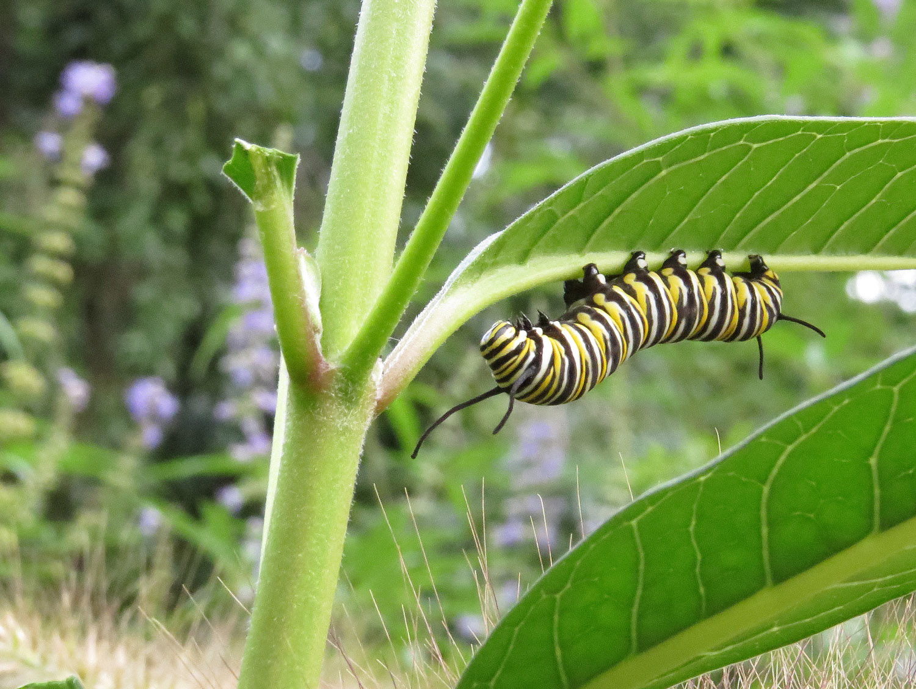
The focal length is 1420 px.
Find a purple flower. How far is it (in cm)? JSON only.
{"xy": [90, 80], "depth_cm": 74.3}
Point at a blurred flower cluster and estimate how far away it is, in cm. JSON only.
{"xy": [250, 357], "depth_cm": 63.7}
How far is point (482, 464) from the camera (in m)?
0.730
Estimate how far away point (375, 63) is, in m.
0.213
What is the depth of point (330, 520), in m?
0.198
